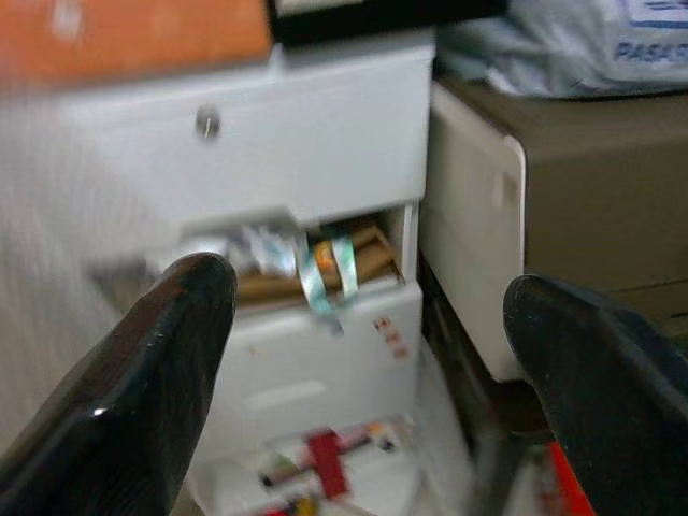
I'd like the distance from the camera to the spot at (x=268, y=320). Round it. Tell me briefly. Somewhere near 56 cm.
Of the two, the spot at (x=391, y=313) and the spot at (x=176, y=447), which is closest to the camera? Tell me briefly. The spot at (x=176, y=447) is closest.
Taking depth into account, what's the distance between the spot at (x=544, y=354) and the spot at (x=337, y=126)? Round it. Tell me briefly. Straight line: 37 cm.
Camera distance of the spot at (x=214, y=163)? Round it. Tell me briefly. Depth: 41 cm.
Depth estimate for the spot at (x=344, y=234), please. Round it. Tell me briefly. Around 54 cm.
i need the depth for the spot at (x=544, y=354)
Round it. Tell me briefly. Around 9 cm.
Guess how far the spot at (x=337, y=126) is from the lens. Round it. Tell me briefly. Approximately 42 cm.
